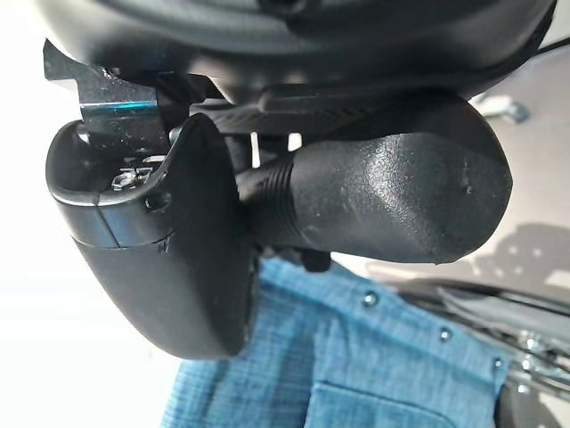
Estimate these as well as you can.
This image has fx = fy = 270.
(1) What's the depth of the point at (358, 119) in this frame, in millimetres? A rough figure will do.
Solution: 67
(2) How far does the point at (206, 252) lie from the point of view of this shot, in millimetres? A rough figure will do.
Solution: 67
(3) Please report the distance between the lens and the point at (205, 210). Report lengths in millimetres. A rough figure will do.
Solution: 65
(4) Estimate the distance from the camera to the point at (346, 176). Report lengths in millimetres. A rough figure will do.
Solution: 67
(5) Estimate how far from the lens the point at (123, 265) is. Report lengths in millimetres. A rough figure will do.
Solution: 59
